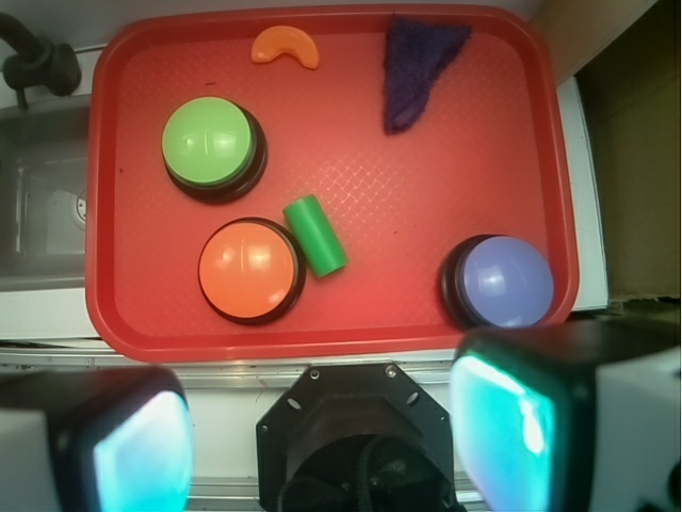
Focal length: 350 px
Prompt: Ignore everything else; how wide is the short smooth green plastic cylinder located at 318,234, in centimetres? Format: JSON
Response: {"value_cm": 2.8}

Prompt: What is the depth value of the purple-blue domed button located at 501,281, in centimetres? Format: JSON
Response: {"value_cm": 25.9}

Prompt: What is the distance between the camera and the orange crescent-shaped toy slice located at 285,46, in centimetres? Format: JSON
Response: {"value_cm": 31.0}

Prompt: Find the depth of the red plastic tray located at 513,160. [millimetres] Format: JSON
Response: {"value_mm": 308}

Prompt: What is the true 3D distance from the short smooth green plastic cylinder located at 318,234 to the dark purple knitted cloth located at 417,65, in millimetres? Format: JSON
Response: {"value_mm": 181}

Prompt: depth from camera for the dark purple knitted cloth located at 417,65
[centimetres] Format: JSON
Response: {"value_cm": 30.7}

